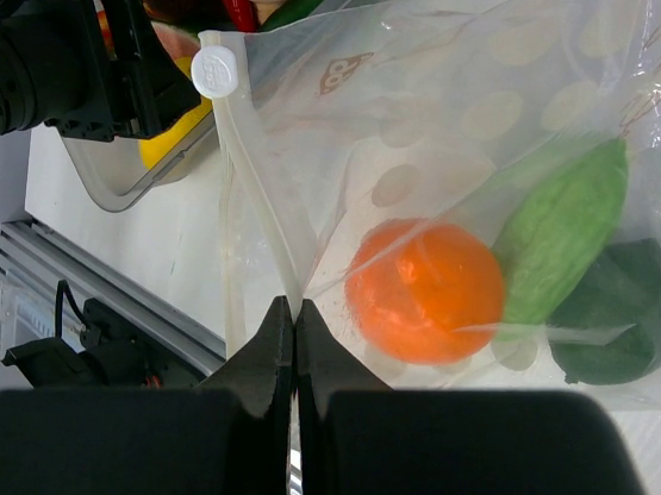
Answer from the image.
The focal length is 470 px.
**Width across the orange fruit at (x=421, y=301), please. Report lengths in mm.**
I'd estimate 81 mm.

**How far is the orange fruit at (x=421, y=301) from me, looking through this camera in mm?**
Somewhere near 229 mm.

